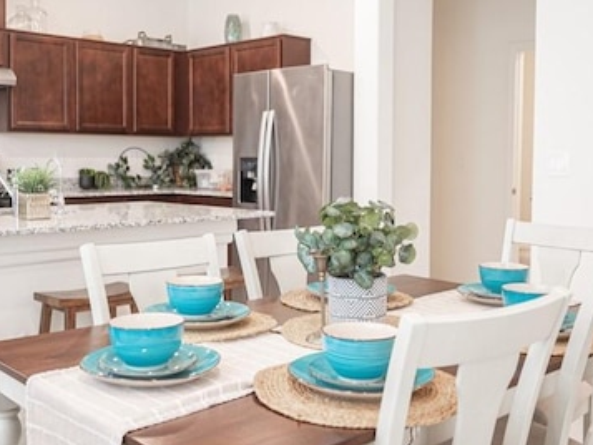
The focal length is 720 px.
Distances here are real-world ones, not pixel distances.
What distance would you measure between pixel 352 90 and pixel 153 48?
219cm

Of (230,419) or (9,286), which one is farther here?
(9,286)

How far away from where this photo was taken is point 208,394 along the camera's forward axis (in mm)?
1335

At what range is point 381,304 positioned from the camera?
5.85ft

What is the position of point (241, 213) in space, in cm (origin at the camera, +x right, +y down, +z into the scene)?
(-28, -5, 362)

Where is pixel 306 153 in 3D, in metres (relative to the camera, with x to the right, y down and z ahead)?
(0.07, -0.46, 4.74)

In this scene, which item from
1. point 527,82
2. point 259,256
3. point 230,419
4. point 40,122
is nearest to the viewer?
point 230,419

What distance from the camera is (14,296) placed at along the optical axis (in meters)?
2.92

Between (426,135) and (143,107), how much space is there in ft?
8.15

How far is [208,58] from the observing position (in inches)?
239

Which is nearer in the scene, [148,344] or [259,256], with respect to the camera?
[148,344]

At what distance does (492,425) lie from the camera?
4.20 ft

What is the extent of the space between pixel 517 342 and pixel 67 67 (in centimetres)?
506

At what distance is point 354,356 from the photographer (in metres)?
1.32

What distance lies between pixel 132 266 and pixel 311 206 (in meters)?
2.72

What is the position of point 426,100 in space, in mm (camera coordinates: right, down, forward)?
(917, -867, 5058)

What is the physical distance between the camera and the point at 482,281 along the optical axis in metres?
2.21

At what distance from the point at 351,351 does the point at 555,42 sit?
293cm

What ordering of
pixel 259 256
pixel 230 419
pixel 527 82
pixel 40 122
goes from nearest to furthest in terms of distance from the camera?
pixel 230 419, pixel 259 256, pixel 40 122, pixel 527 82

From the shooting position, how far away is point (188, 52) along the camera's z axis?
20.4ft

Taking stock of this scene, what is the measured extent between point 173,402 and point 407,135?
389 centimetres

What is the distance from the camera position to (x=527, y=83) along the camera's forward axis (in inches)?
271
